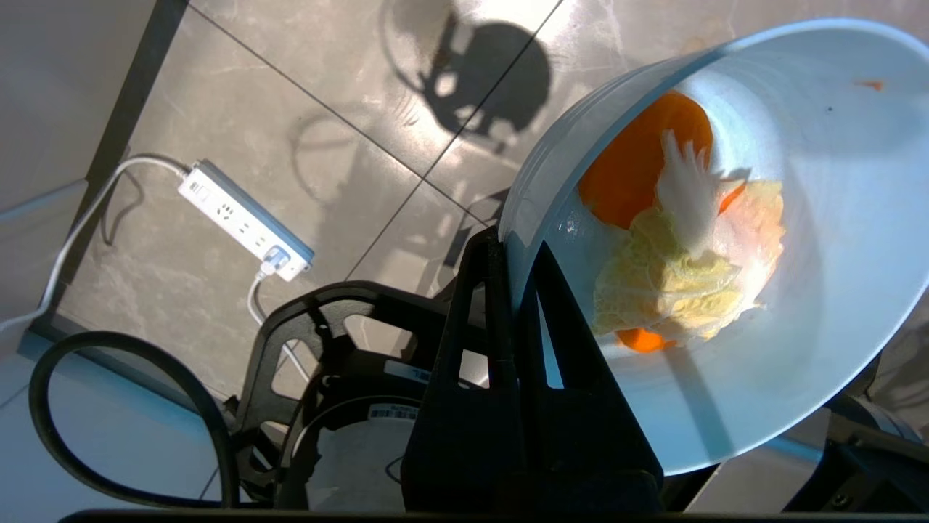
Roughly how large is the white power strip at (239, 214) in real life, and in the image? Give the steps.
Actual size ~ 20.8 cm
Endpoints: (189, 173), (305, 269)
Apparent size = sqrt((305 - 189)**2 + (269 - 173)**2) = 151 px
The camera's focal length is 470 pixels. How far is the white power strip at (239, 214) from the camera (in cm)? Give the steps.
Depth = focal length * actual size / apparent size = 470 * 20.8 / 151 = 64.7 cm
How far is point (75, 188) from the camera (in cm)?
59.2
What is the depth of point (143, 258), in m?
0.768
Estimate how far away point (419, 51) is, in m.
0.610
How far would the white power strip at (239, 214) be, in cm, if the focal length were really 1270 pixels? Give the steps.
Depth = focal length * actual size / apparent size = 1270 * 20.8 / 151 = 174.9 cm
